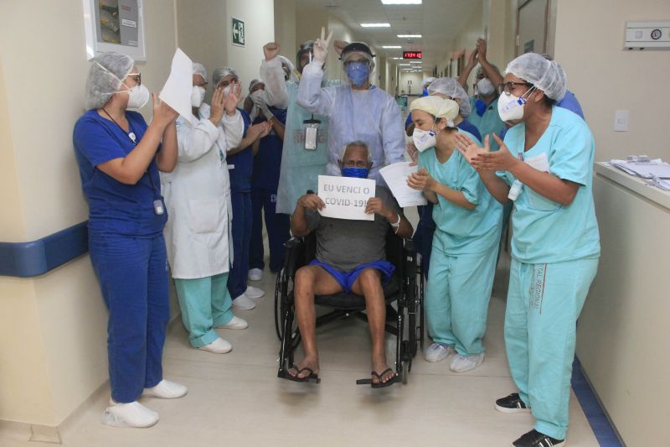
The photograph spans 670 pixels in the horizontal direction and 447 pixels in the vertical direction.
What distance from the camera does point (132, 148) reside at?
2.09m

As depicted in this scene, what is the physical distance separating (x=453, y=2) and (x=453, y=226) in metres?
7.04

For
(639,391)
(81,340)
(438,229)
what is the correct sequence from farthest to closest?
1. (438,229)
2. (81,340)
3. (639,391)

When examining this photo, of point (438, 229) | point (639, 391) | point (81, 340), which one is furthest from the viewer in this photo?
point (438, 229)

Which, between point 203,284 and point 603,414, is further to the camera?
point 203,284

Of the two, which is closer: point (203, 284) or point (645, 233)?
point (645, 233)

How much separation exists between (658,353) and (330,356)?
1525mm

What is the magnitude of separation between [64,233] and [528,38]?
339 centimetres

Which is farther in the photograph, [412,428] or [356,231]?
[356,231]

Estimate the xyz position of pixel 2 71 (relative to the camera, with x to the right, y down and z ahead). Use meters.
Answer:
(-1.06, -0.49, 1.77)

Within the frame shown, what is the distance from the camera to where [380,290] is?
97.9 inches

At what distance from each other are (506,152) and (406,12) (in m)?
8.57

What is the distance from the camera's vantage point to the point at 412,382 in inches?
101

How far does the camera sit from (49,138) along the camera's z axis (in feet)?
6.54

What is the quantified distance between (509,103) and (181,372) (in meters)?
1.92

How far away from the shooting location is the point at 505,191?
7.20ft

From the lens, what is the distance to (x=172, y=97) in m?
2.02

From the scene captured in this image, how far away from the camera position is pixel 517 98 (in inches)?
75.0

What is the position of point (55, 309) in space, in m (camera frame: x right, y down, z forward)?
(-1.05, 0.32, 2.07)

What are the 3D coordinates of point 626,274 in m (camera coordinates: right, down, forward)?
(1.09, 0.19, 2.07)

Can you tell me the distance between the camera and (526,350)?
2205mm

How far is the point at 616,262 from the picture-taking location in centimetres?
218

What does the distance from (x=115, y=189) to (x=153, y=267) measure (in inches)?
14.3
